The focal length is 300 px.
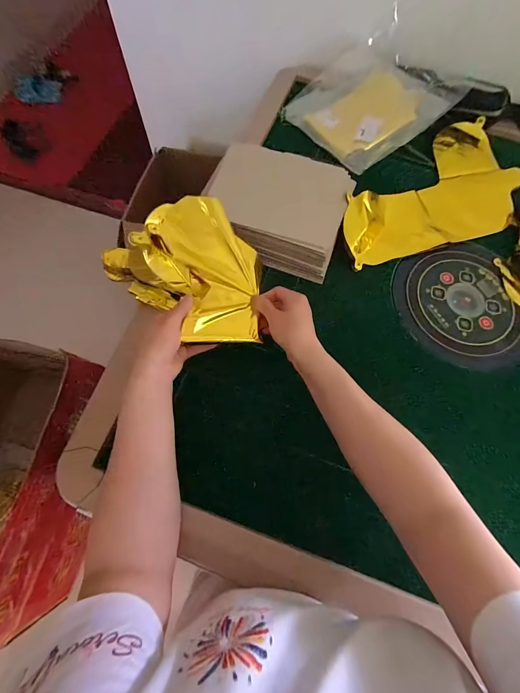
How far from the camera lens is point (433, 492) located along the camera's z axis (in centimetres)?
30.2

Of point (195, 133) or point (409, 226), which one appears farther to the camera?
point (195, 133)

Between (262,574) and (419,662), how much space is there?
0.177 m

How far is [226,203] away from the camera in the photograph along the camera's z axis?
0.711 meters

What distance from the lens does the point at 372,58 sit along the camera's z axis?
2.126ft

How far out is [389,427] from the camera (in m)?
0.333

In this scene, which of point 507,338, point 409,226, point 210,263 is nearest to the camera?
point 210,263

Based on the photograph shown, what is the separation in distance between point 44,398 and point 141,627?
343mm

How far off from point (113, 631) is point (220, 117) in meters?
1.352

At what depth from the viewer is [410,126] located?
592mm

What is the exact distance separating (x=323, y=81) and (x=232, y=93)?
1.862ft

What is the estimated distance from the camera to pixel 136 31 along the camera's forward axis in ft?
2.817

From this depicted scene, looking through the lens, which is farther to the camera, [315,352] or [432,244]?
[432,244]

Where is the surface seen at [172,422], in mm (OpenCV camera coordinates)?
(-105, 91, 364)

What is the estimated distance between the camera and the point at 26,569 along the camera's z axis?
1.379 ft

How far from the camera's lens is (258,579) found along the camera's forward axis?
353 mm

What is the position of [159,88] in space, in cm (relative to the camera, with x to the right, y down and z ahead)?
(-32.3, -82.6, 97.5)

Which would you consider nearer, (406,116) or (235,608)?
(235,608)

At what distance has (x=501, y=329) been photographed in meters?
0.485

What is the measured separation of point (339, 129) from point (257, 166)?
181mm

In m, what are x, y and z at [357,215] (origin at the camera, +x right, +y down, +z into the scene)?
(0.160, -0.213, 0.496)

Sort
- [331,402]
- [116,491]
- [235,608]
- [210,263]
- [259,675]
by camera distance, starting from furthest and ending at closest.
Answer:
[210,263] > [331,402] > [116,491] > [235,608] > [259,675]

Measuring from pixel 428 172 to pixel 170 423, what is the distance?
65.9 cm
